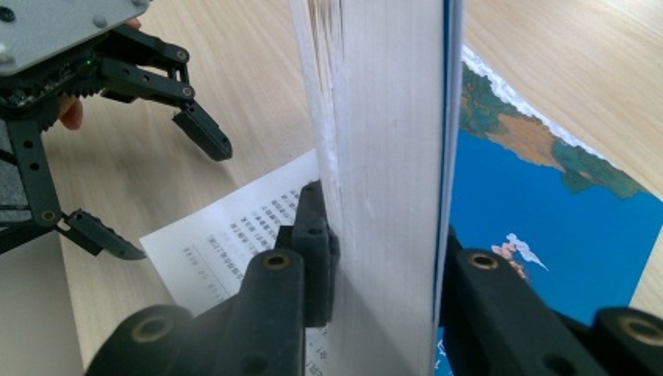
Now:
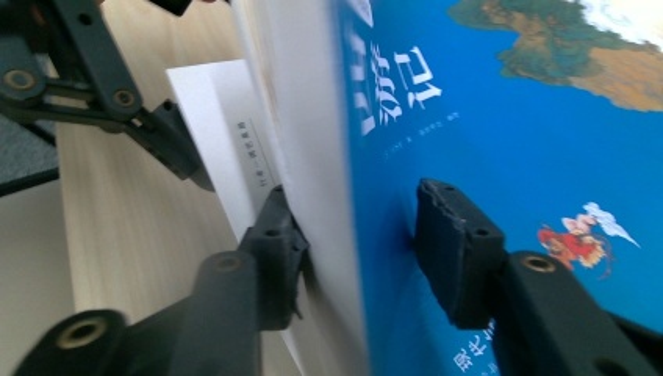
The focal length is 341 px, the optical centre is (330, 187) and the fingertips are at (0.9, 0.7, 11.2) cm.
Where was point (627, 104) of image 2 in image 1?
[527, 158]
